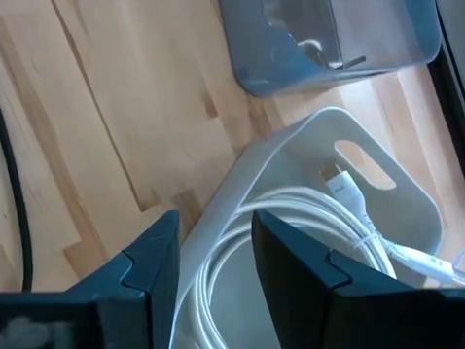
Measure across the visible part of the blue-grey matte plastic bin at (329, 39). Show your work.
Physical size ≈ 15.4 cm
Opposite edges: (229, 47), (439, 47)
Size in the image = 439 - 229 = 210 px
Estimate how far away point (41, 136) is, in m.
0.207
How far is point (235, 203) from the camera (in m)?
0.196
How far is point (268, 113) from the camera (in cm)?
27.3
